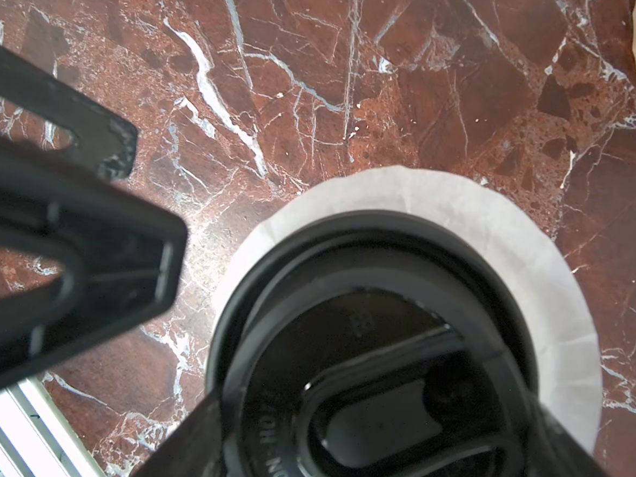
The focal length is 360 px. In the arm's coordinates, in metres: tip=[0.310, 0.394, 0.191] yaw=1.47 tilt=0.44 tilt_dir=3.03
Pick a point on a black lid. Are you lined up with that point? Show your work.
Black lid: at (426, 417)
Where the gripper would land: (368, 400)
Offset right in the image ≈ 0.013 m
Offset up in the image ≈ 0.002 m
Image right, in the arm's axes = (cos(yaw), sin(yaw)) = (cos(1.47), sin(1.47)) = (0.101, 0.995)
Image up, in the arm's axes = (-sin(yaw), cos(yaw)) = (-0.995, 0.101)
Move = offset right × image right + offset up × image up = 0.013 × (0.101, 0.995) + 0.002 × (-0.995, 0.101) = (-0.001, 0.013) m
New position = tip + move = (0.310, 0.394) + (-0.001, 0.013) = (0.309, 0.407) m
Length of the move = √((-0.001)² + 0.013²) = 0.013 m
Lined up (within 0.02 m)? 0.013 < 0.02, so yes
